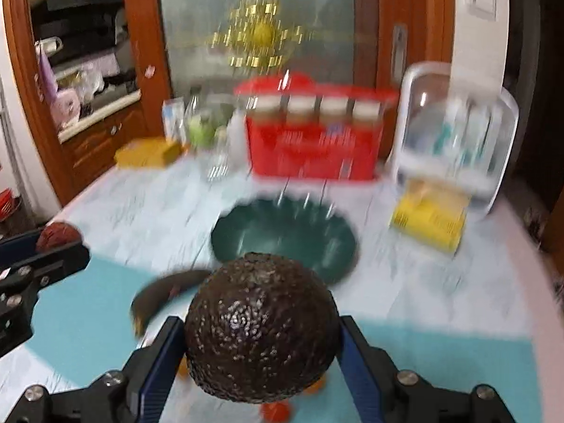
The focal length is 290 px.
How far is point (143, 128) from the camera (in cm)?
182.3
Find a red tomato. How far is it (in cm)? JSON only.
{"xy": [277, 412], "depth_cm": 26.0}
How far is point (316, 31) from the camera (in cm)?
57.6
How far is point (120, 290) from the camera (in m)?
0.42
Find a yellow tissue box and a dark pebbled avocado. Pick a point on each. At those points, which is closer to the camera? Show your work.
Yellow tissue box: at (149, 151), depth ≈ 73.5 cm
Dark pebbled avocado: at (261, 323), depth ≈ 9.1 cm
Depths: 9.1 < 73.5
Closer to the camera: dark pebbled avocado
